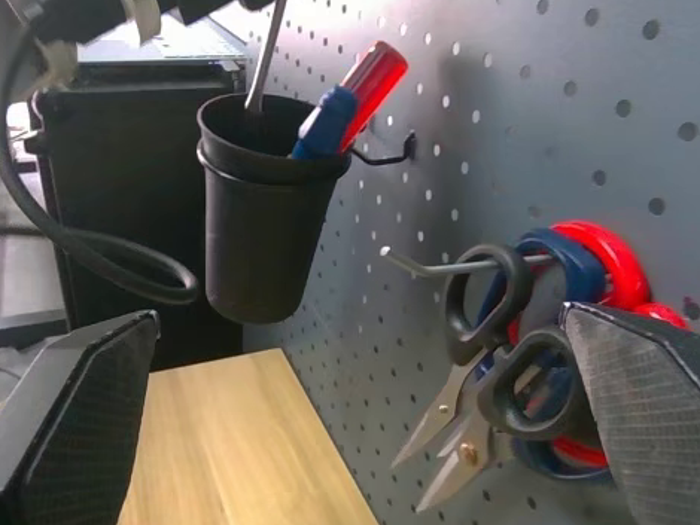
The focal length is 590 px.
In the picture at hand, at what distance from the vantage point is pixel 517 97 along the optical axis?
0.250 meters

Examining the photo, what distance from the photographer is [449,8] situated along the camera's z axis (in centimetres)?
28.4

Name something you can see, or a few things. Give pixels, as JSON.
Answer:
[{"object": "black cup", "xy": [267, 205]}]

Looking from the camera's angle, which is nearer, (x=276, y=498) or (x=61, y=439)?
(x=61, y=439)

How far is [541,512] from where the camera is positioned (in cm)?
26.6

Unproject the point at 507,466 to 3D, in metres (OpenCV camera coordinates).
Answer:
(0.074, 0.097, 0.283)

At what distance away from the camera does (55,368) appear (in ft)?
0.245

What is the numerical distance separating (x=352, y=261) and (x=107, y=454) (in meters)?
0.341

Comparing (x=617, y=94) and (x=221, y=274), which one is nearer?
(x=617, y=94)

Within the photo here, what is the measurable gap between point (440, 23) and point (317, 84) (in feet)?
0.510

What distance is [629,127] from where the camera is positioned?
20.4 cm

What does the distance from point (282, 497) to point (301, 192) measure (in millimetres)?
260

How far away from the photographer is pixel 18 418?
0.216 ft

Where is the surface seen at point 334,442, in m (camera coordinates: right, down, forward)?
(-0.014, 0.155, 0.503)

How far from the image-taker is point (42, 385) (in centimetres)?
7.1

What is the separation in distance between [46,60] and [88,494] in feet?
0.663

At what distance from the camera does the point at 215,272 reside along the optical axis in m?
0.344

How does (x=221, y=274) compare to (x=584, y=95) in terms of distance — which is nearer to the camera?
(x=584, y=95)
